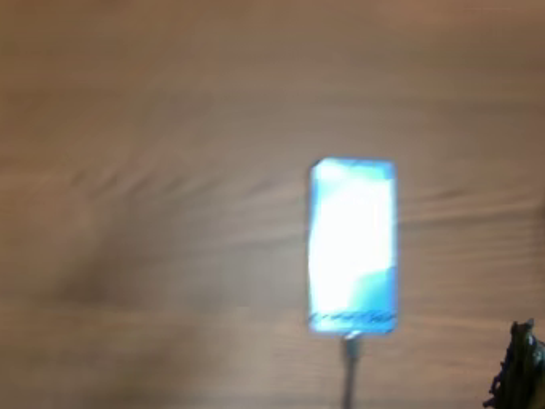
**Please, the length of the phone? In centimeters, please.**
16.0

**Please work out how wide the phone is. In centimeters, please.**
8.0

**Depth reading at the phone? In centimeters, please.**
47.9

